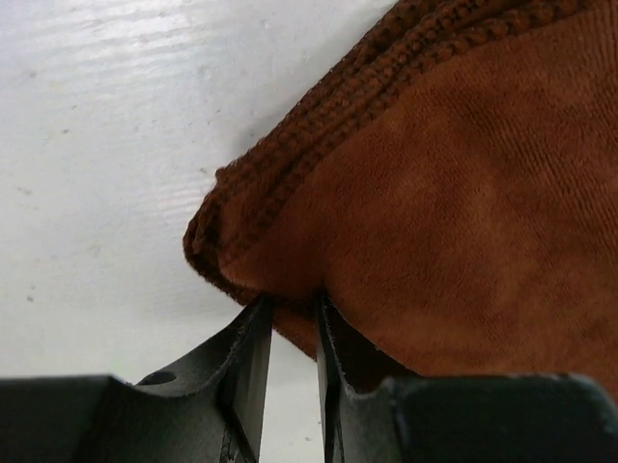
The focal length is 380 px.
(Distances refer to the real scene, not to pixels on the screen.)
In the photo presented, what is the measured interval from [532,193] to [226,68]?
0.104m

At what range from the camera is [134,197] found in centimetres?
13.1

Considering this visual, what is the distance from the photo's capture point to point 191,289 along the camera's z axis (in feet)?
0.495

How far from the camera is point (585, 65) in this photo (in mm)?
100

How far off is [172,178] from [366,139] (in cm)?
6.7

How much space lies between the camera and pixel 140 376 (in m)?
0.174

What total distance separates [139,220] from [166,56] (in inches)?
2.26

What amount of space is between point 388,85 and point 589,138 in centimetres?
6.2

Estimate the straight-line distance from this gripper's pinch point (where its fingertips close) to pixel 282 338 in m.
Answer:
0.026

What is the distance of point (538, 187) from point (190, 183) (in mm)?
115

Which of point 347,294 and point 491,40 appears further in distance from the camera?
point 347,294

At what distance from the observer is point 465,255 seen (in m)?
0.132

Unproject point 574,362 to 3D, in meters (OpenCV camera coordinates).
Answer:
(0.114, 0.056, 0.163)

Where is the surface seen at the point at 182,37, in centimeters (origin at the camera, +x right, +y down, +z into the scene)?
(-3.9, -5.7, 10.8)

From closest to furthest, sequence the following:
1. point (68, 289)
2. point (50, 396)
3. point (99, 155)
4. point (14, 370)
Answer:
point (50, 396)
point (99, 155)
point (68, 289)
point (14, 370)

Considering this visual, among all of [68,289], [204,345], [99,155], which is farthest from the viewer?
[68,289]

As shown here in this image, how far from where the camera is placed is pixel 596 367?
0.541ft

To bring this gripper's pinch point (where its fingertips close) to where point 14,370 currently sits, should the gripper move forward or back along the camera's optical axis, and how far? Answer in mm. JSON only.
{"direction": "forward", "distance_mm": 23}

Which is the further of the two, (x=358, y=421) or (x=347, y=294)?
(x=347, y=294)

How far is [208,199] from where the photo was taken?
0.402 ft

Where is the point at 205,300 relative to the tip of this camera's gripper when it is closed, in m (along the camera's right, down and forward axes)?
(-0.037, 0.002, 0.005)

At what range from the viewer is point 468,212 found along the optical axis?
12.5 centimetres

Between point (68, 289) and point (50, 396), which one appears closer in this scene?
point (50, 396)

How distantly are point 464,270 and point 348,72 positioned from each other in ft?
0.260

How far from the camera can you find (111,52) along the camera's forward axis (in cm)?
11.0

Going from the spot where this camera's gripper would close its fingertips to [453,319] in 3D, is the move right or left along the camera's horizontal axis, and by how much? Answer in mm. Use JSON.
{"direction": "right", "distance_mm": 63}

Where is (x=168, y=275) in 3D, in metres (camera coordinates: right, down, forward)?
(-0.058, 0.016, 0.147)
